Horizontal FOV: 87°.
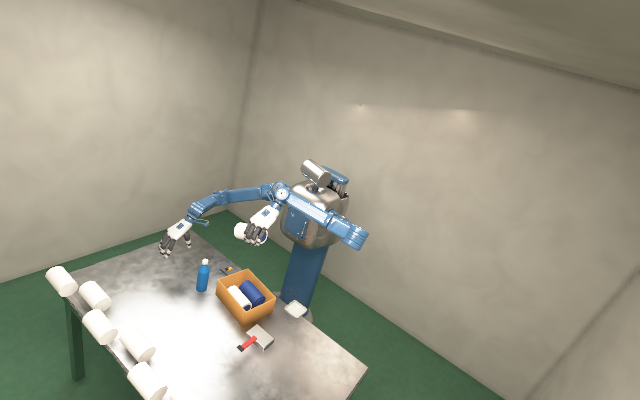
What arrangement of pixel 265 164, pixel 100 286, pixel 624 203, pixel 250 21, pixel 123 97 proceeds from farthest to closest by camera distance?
pixel 265 164 → pixel 250 21 → pixel 123 97 → pixel 624 203 → pixel 100 286

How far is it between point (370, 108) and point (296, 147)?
957 mm

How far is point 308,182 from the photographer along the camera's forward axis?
90.39 inches

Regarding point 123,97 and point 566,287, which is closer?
point 566,287

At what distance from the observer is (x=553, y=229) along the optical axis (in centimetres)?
247.8

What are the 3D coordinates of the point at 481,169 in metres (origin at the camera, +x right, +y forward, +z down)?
(1.279, 2.657, -0.242)

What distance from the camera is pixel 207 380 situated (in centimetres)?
157.5

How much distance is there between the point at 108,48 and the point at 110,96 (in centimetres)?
36.5

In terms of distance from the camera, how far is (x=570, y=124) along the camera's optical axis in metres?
2.281

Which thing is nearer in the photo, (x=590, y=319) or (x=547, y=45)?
(x=547, y=45)

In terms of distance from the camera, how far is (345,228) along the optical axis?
166.5 centimetres

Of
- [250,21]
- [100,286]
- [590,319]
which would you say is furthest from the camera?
[250,21]

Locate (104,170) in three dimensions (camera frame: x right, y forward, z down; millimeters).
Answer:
(-1891, 2943, -259)

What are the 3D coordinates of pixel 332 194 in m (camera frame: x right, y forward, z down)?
(0.083, 2.234, -0.037)

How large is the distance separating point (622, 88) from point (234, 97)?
10.896 ft

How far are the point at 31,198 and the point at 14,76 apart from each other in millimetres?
919

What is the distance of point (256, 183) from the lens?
4.111 m

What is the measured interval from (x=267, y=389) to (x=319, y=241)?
93.5 cm

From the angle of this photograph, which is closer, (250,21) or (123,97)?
(123,97)

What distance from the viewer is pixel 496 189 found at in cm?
263.0

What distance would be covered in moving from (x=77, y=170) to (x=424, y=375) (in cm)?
344.6

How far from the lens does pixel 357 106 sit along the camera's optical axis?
123.05 inches

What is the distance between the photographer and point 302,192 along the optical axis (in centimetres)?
219.1
